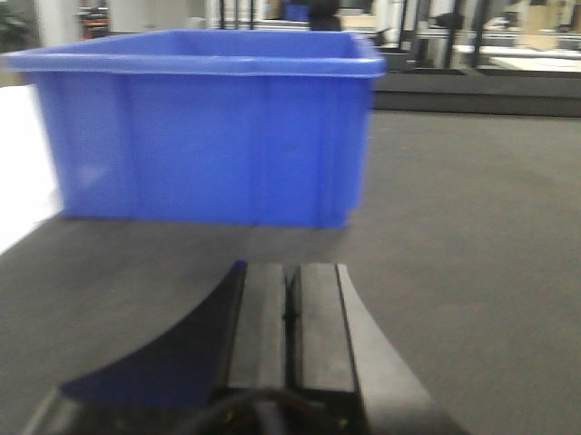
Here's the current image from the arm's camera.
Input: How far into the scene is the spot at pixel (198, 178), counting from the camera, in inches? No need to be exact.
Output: Looks like 18 inches.
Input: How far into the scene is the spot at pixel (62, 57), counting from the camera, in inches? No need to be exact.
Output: Looks like 15 inches.
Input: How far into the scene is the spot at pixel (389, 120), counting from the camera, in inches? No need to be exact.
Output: Looks like 37 inches.
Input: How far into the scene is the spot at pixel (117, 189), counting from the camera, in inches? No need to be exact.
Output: Looks like 18 inches.
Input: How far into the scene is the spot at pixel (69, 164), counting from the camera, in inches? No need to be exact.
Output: Looks like 18 inches.
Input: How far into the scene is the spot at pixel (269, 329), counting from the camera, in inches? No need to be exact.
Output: Looks like 4 inches.
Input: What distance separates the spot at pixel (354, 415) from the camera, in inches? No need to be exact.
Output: Roughly 3 inches.
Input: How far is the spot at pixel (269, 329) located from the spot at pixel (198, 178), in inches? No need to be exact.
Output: I'd say 15 inches.
